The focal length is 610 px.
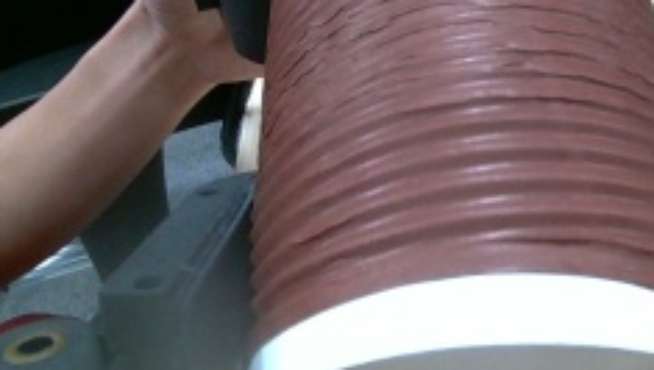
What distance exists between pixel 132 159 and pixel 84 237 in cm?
15.1

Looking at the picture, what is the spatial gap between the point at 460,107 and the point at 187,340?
0.039 metres

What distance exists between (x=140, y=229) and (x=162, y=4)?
8.64 inches

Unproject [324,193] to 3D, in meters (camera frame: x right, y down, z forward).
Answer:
(0.000, 0.001, 0.068)

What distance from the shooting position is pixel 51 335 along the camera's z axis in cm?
6.9

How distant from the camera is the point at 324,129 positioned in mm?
73

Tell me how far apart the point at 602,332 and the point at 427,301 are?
0.054 ft

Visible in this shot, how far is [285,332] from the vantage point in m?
0.065

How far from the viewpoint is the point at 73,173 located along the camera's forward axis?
34.2 cm

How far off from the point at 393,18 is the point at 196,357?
4.6 cm

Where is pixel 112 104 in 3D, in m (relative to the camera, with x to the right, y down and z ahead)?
(-0.106, -0.041, 0.323)

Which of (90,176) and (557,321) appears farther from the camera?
(90,176)

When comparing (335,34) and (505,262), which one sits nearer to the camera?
(505,262)

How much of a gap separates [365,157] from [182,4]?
233mm

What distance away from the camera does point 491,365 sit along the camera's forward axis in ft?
0.186

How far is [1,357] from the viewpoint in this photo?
66 millimetres

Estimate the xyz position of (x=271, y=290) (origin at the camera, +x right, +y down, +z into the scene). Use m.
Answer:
(-0.006, 0.012, 0.070)

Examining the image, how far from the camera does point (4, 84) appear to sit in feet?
1.502

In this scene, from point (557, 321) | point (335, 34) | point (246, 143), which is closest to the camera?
point (557, 321)

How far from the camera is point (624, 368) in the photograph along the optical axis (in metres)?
0.057

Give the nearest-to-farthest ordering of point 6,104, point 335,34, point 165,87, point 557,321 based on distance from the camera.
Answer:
1. point 557,321
2. point 335,34
3. point 165,87
4. point 6,104

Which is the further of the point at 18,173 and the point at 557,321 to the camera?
the point at 18,173

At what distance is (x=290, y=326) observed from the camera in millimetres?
65
